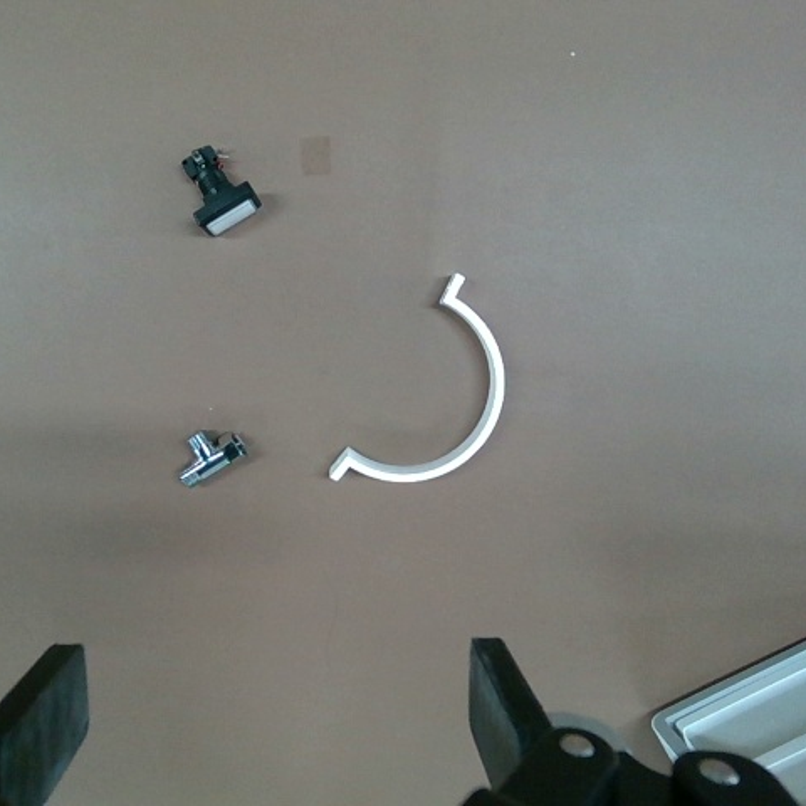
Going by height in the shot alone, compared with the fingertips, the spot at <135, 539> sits higher.
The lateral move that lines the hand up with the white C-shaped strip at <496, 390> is 15.0 cm to the right.
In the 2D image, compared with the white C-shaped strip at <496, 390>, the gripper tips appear lower.
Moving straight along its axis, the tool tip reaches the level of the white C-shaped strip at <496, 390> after 36.9 cm.
